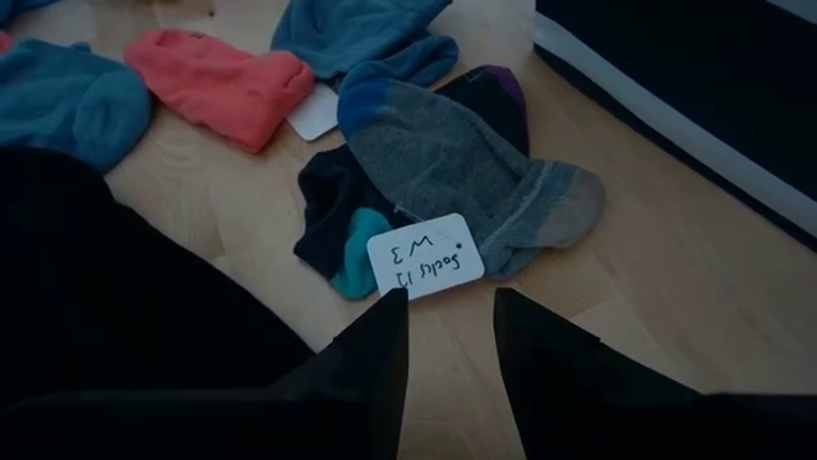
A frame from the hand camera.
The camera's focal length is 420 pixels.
### What is the depth gap between the gripper fingertips and the white tag @ (429, 257), along the approach direction only? A rough figure will do.
approx. 89 millimeters

